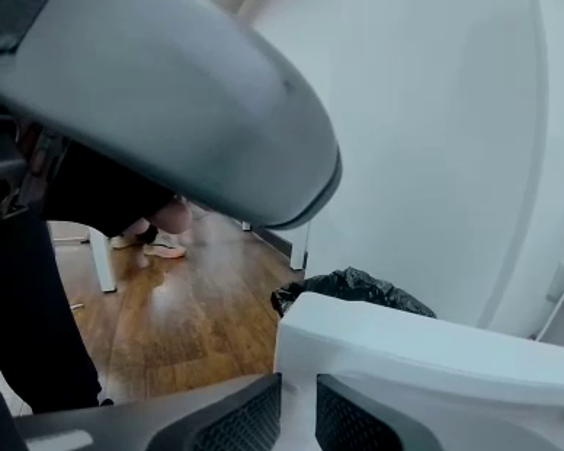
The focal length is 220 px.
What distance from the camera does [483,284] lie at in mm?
252

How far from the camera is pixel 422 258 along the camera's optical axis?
1.166 feet

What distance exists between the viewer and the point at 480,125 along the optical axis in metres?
0.27

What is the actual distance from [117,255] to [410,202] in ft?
4.30

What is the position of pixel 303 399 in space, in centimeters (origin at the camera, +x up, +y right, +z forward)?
(-9.3, 1.0, 9.4)

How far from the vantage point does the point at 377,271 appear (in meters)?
0.45

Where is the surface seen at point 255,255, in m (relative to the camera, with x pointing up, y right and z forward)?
(-0.168, -0.156, 1.248)

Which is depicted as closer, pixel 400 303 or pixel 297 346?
pixel 297 346

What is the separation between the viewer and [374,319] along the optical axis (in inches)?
4.15

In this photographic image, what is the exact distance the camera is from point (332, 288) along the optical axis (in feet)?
1.31

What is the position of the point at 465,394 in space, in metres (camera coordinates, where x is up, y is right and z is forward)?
(-0.089, 0.101, 0.072)

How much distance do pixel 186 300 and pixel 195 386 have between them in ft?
1.24

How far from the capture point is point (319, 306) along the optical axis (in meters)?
0.11

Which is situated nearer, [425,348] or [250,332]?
[425,348]

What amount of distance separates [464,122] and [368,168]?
22.7 centimetres

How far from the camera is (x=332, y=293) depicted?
1.310ft

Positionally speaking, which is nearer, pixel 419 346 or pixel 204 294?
pixel 419 346

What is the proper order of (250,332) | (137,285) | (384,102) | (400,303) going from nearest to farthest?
(400,303) → (384,102) → (250,332) → (137,285)

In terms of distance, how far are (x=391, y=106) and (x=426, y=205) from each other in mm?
235

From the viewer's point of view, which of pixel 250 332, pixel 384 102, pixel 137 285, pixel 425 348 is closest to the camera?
pixel 425 348

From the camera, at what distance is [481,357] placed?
0.08m

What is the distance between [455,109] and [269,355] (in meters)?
0.69

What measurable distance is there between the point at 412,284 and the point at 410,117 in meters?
0.34
